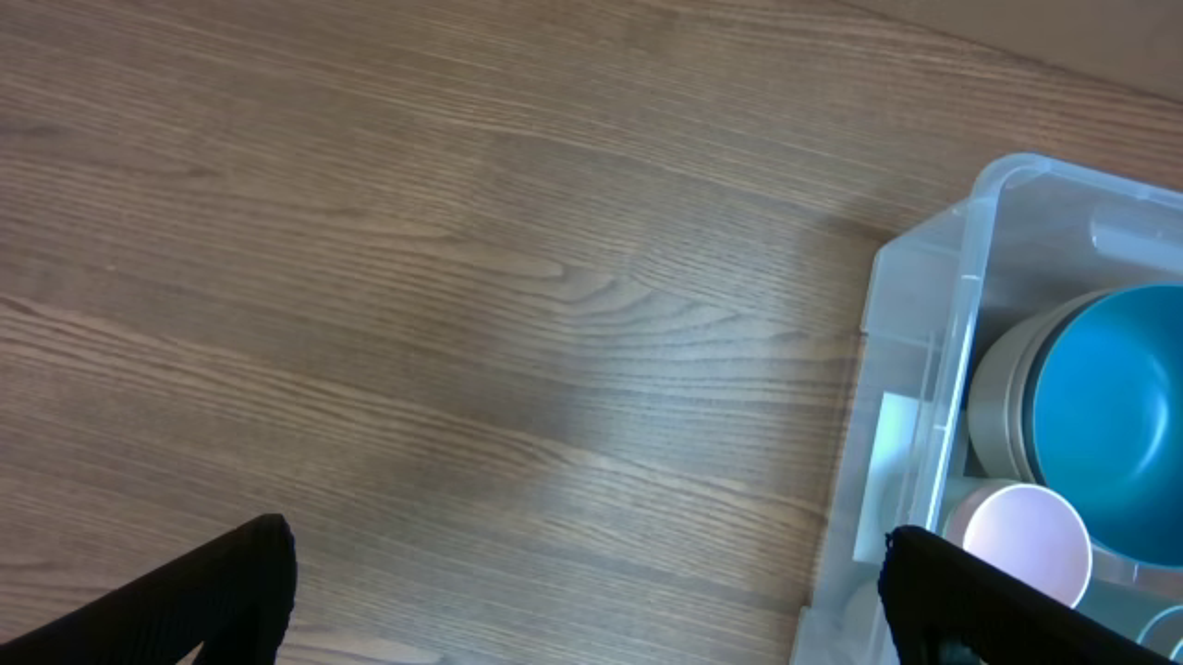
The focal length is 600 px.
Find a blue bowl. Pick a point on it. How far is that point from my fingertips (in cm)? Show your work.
Where the fingertips would meet: pixel (589, 547), depth ≈ 9.5 cm
Blue bowl: pixel (1102, 418), depth ≈ 41.7 cm
Ahead = object depth - fingertip depth = 41.7 - 9.5 = 32.2 cm
Right of the fingertips ≈ 35.7 cm
Down from the fingertips ≈ 2.5 cm
Straight-line distance = sqrt(ahead^2 + right^2 + down^2) = sqrt(32.2^2 + 35.7^2 + 2.5^2) = 48.1 cm
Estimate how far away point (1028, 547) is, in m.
0.33
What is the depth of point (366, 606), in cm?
41.3
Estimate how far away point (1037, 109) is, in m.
0.47
